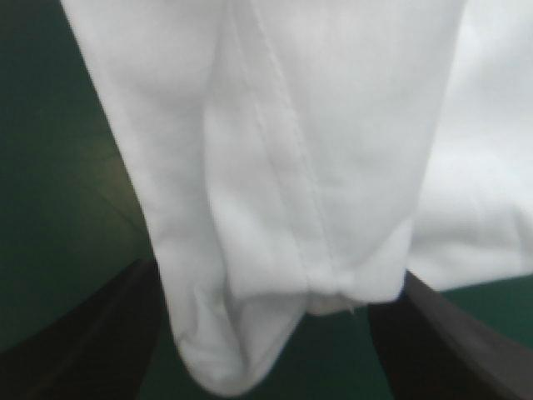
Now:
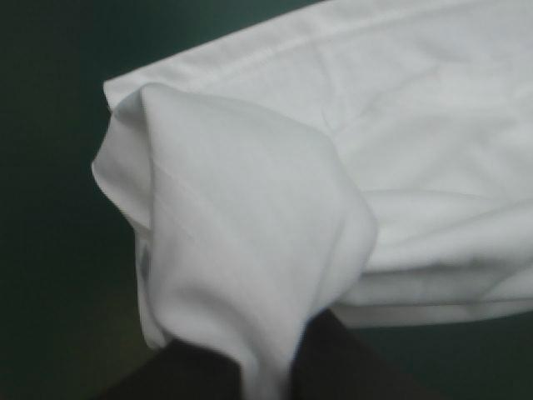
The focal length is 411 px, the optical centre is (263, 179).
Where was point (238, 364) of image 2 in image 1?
on the gripper
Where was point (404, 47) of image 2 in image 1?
out of view
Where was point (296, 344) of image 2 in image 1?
on the gripper
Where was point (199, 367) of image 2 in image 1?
on the gripper
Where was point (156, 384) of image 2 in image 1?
on the gripper
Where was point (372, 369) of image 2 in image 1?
on the gripper
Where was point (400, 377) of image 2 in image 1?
on the gripper
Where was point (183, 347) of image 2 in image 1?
on the gripper
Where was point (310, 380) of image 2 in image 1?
on the gripper
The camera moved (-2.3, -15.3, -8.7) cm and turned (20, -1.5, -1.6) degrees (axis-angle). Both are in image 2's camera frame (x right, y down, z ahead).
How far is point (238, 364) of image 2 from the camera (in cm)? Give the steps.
Same point in image 1: it moves with the camera, so can't triangulate
Depth by eye ≈ 6.9 cm
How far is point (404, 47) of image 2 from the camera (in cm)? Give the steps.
Same point in image 1: out of view, so can't triangulate
Depth by eye ≈ 22.7 cm
